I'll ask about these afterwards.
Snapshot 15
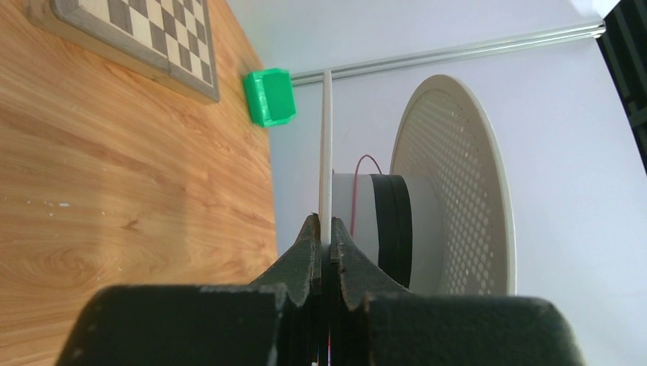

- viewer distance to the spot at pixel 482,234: 16.0 cm.
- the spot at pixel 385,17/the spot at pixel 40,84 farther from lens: The spot at pixel 385,17.
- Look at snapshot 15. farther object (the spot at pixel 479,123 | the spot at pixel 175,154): The spot at pixel 175,154.
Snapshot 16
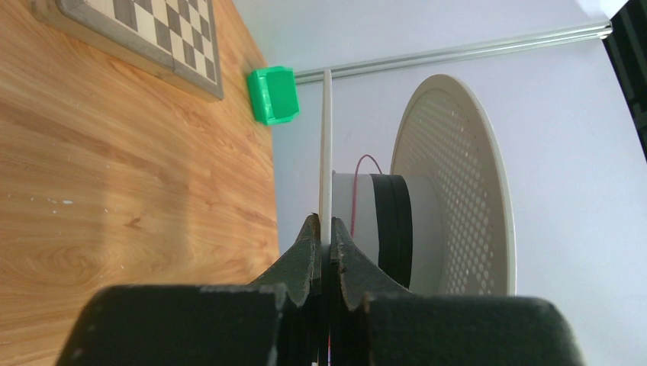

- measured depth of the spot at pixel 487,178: 13.1 cm.
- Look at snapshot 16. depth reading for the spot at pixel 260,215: 70.7 cm.
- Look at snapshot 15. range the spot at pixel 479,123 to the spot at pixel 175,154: 37.2 cm.
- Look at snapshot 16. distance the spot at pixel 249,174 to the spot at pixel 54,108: 42.7 cm.
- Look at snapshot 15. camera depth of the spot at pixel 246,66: 76.8 cm.
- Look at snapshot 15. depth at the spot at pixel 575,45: 88.6 cm.
